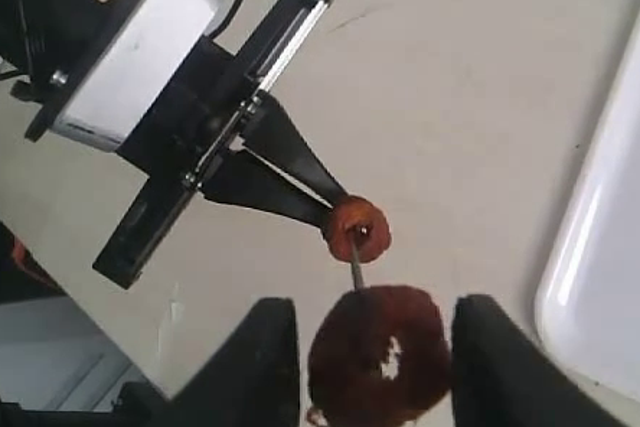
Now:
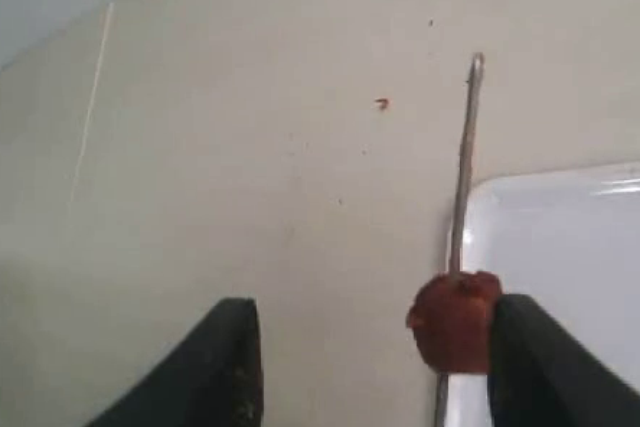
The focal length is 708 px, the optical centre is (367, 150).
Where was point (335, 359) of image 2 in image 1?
[493, 58]
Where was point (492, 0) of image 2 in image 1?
out of view
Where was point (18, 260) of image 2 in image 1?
out of view
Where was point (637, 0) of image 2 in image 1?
out of view
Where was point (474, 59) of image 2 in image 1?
out of view
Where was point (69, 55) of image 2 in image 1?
out of view
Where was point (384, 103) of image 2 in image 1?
out of view
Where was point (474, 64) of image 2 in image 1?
out of view
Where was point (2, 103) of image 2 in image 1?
out of view
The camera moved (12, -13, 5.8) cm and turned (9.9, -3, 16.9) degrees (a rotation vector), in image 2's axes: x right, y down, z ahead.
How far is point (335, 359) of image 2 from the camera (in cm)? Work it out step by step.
Match in image 1: (493, 58)
Lens distortion: small
With the camera's turn undone = (493, 58) rotated by (-9.9, 3, -16.9) degrees = (515, 141)
Disparity in y = 141 - 359 = -218 px
Pixels from centre = 141 - 150 = -9 px
Depth = (focal length * move down - pixels from centre * move ahead) / disparity = (708 * (-13) - (-9) * 5.8) / (-218) = (-9204 - (-52.2)) / (-218) = -9151.8 / (-218) = 42.0 cm
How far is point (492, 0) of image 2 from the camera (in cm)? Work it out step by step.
Match in image 1: out of view, so can't triangulate
Estimated depth ~ 39.2 cm
